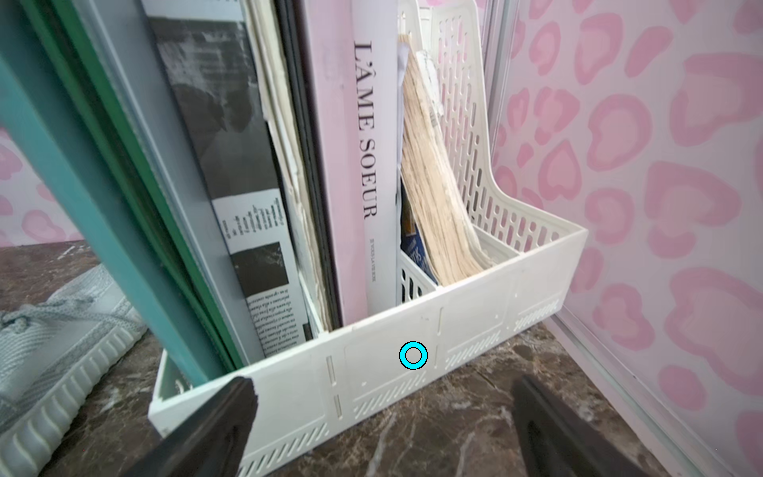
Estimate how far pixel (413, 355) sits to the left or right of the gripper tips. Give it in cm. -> right: 2.4 cm
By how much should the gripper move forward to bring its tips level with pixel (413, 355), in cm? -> about 7.7 cm
